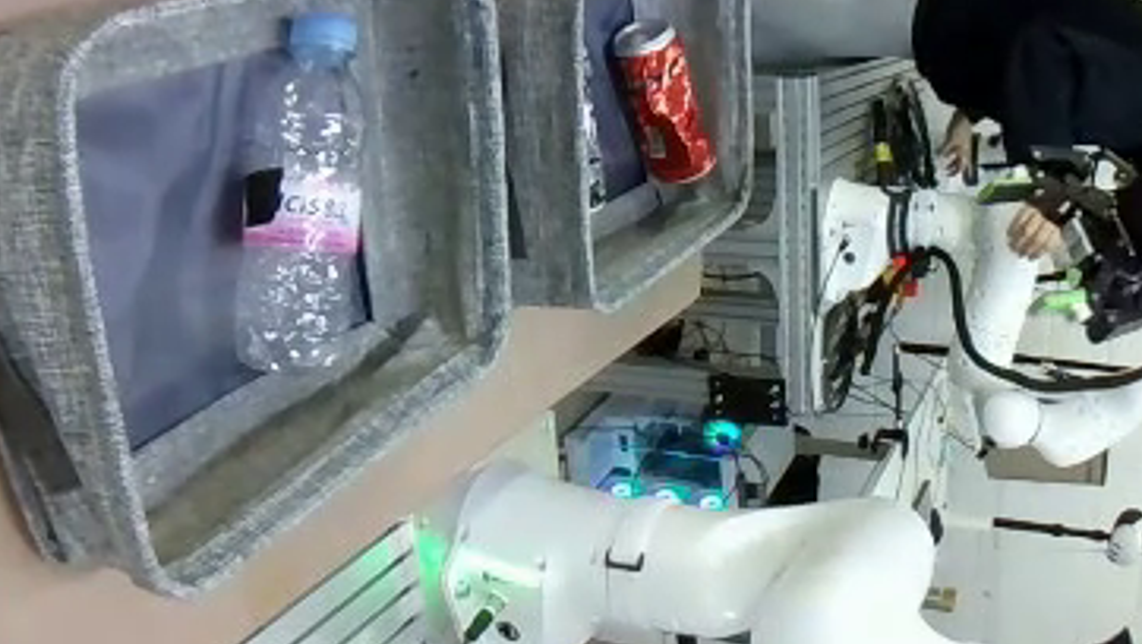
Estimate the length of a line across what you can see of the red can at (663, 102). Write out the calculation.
Physical size ≈ 13.4 cm
Edge pixels: (639, 22), (688, 182)
Size in the image = sqrt((688 - 639)^2 + (182 - 22)^2) = 167 px
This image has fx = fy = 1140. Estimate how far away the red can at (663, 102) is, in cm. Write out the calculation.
Distance = focal length * physical size / size in the image = 1140 * 13.4 / 167 = 91.5 cm
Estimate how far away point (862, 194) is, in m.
1.968
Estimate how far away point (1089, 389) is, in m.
1.806
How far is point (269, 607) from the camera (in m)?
0.568
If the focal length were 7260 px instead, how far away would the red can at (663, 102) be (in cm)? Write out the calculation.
Distance = focal length * physical size / size in the image = 7260 * 13.4 / 167 = 582.5 cm
